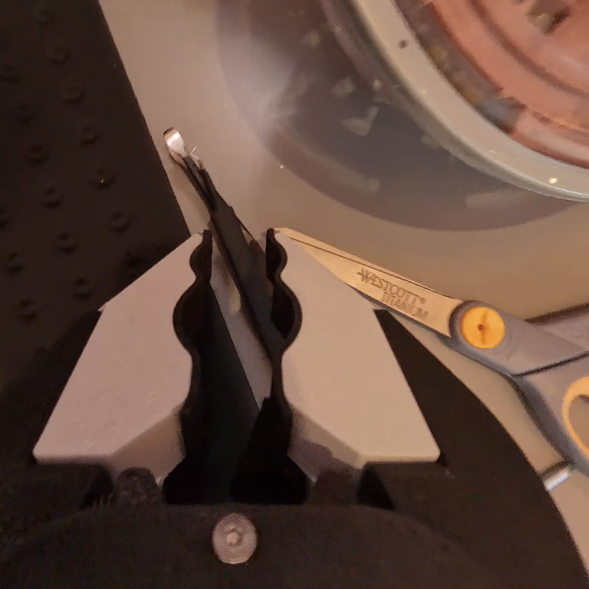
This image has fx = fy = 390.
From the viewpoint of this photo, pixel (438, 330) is 17 cm away.
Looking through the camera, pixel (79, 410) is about 7 cm away.
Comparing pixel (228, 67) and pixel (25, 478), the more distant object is pixel (228, 67).
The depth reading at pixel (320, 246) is 17 cm.
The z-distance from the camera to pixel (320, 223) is 18 cm.
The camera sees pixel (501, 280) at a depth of 19 cm.
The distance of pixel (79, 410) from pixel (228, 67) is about 18 cm.
